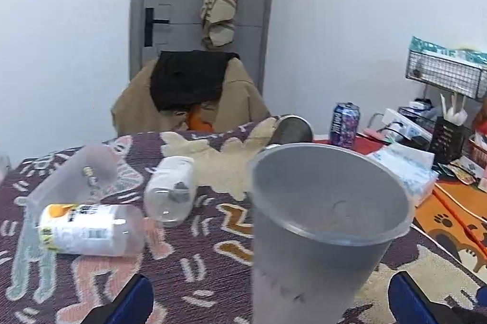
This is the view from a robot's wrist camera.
In this photo, of the labelled bottle at (88, 228) and the frosted grey plastic cup, the one closer to the camera is the frosted grey plastic cup.
In reality, the white bottle at (172, 193) is 6.7 centimetres wide.
The depth of the white bottle at (172, 193) is 36.1 centimetres.
